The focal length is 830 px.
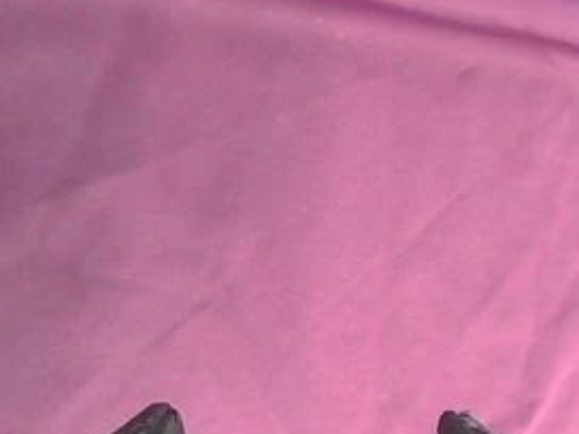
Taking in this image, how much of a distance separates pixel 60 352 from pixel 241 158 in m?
0.076

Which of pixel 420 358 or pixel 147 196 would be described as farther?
pixel 420 358

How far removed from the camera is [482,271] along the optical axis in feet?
1.003

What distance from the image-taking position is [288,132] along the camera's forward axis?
0.846ft

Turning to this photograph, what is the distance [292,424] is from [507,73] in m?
0.145

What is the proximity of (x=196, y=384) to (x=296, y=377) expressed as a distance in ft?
0.117

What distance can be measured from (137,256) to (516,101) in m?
0.151

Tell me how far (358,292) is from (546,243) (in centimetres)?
8.9

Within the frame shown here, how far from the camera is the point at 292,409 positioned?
271 millimetres

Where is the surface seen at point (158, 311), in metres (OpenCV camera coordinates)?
(-0.038, 0.028, 0.243)

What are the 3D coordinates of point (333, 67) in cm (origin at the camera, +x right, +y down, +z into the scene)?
(1.4, -4.6, 26.3)

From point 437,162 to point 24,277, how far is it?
0.467ft

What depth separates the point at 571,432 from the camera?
346 millimetres

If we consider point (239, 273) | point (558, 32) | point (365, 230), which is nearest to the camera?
point (239, 273)

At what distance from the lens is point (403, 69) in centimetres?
27.7

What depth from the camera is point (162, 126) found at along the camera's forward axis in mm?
238

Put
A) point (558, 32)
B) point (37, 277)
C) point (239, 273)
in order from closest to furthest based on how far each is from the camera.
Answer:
1. point (37, 277)
2. point (239, 273)
3. point (558, 32)

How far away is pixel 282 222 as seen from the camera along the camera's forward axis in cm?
26.0

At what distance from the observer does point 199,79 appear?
24.2 centimetres

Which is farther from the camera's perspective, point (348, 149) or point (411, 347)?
point (411, 347)

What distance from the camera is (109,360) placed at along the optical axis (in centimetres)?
23.7

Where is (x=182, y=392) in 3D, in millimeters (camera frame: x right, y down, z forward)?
(-33, 54, 250)

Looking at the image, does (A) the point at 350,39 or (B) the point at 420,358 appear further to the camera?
(B) the point at 420,358
